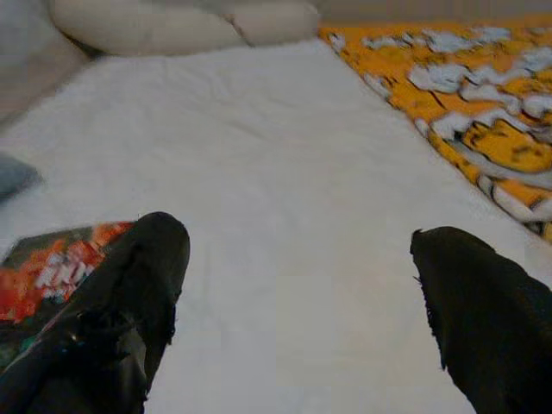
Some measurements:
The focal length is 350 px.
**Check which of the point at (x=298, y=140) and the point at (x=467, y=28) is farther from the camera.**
The point at (x=467, y=28).

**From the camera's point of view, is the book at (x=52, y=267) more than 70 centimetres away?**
Nope.

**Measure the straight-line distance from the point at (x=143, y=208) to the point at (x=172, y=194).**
4.1 centimetres.

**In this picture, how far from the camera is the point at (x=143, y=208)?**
43.6 centimetres.

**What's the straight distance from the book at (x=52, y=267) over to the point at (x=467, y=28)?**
126.9 centimetres.

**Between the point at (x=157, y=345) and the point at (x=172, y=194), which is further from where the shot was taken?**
The point at (x=172, y=194).

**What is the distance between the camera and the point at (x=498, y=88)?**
66.6 centimetres.

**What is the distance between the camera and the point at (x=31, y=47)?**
82.2 centimetres.

